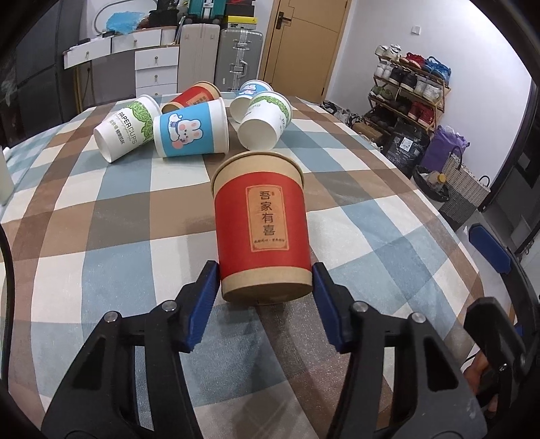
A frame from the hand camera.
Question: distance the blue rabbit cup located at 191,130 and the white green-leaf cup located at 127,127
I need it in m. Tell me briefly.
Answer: About 0.089 m apart.

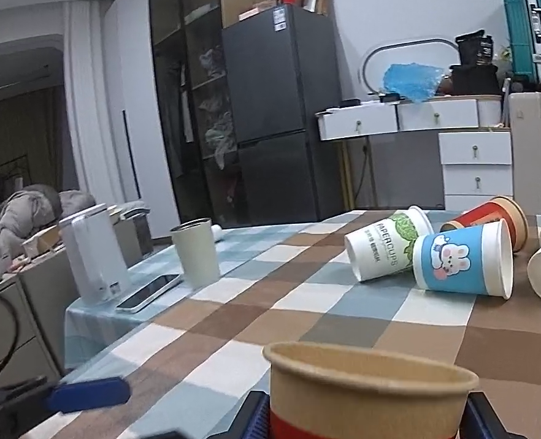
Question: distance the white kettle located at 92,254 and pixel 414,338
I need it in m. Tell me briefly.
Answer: About 0.765 m apart.

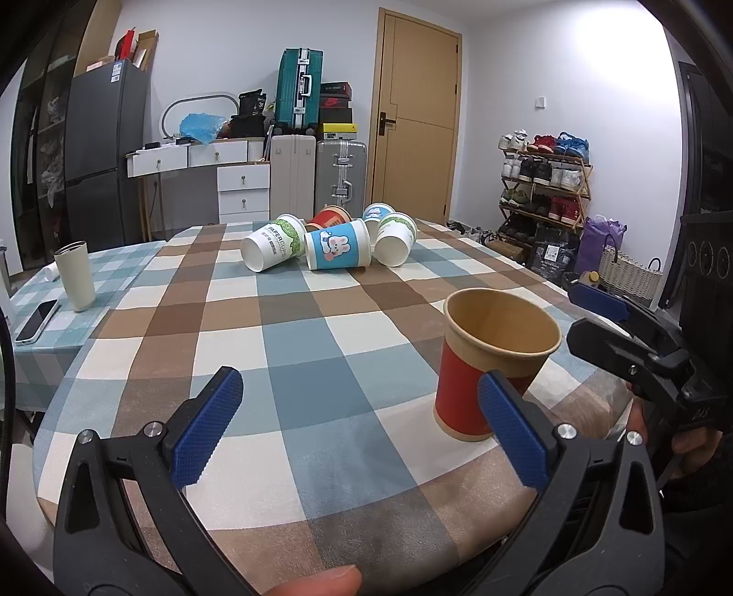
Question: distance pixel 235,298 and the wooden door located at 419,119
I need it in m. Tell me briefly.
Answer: About 2.679 m apart.

